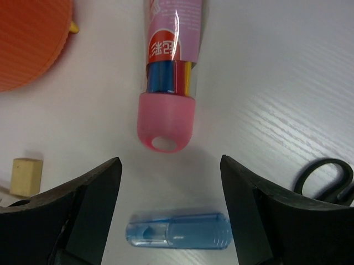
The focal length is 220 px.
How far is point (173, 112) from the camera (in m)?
0.149
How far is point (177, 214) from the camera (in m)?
0.182
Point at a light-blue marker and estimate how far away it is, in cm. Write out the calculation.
Location: (177, 232)
Opposite edges: (178, 248), (179, 210)
Span in pixels = √((179 - 178)² + (248 - 210)²) = 38 px
Actual span ≈ 2.9 cm
Distance = focal length × actual span / span in pixels = 220 × 2.9 / 38 = 16.8 cm
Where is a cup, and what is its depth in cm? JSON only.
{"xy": [27, 39], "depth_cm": 16.9}
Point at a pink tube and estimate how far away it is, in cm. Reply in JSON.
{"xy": [168, 83], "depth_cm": 15.0}
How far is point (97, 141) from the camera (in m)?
0.197
